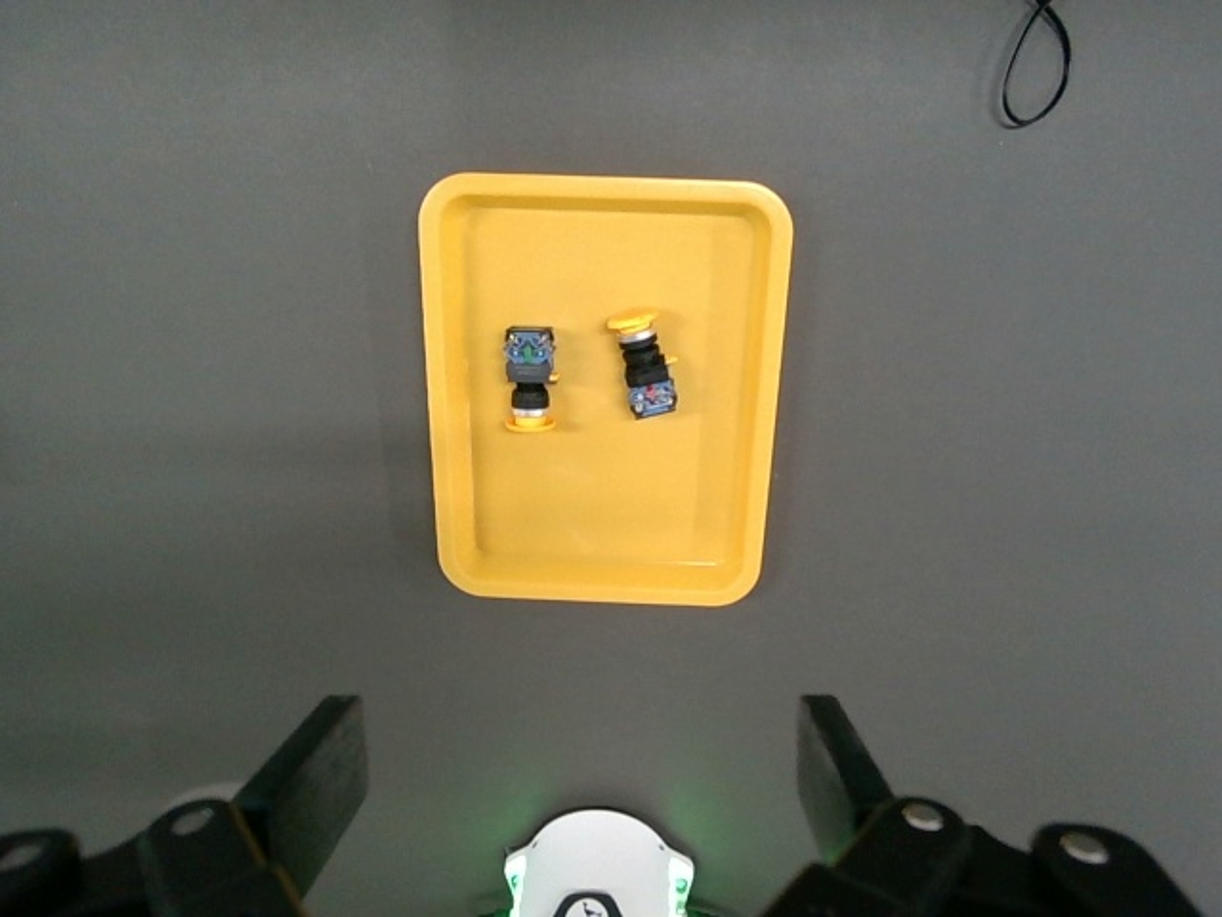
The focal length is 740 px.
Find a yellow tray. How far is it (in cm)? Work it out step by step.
Pixel: (604, 507)
Endpoints: (594, 599), (607, 179)
Span in pixels = sqrt((607 - 594)**2 + (599 - 179)**2) = 420 px
Real span ~ 33.4 cm
Depth = focal length * real span / span in pixels = 740 * 33.4 / 420 = 58.8 cm
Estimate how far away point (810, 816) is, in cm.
13.9
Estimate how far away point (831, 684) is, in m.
0.670
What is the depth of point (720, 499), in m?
0.616
